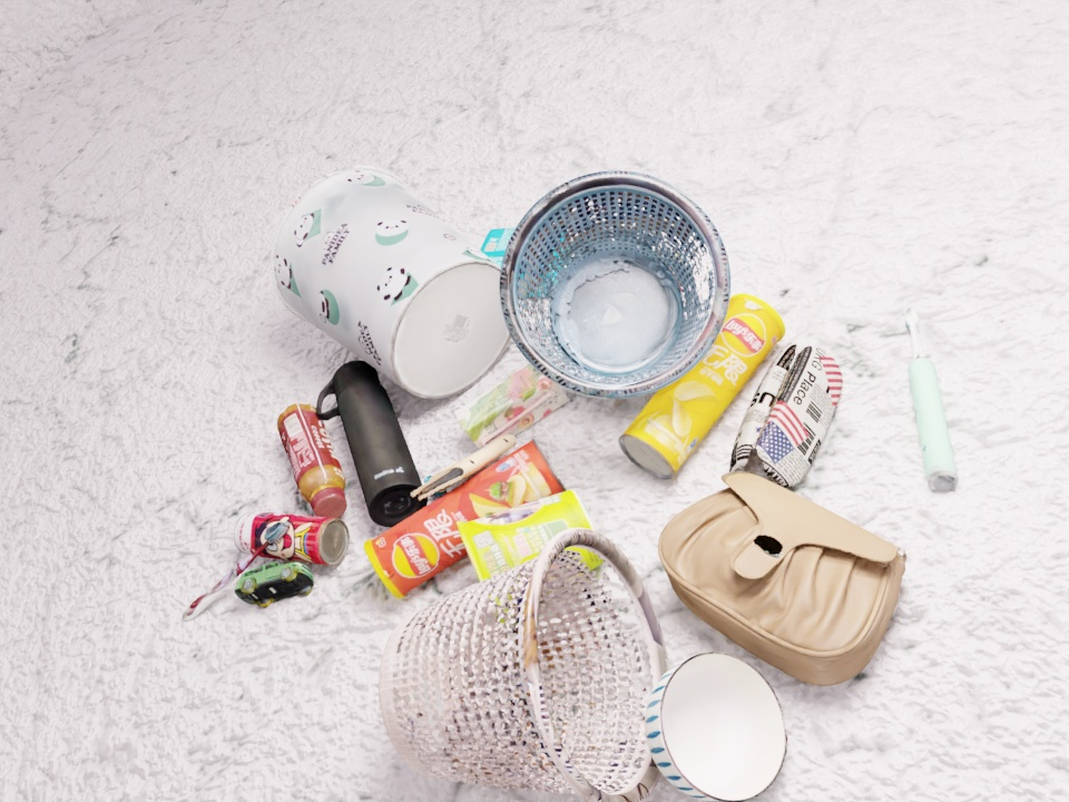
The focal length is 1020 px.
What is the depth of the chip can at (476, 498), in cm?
108.7
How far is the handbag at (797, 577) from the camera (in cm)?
89.7
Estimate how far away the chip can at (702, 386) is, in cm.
108.0
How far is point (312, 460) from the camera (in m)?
1.218
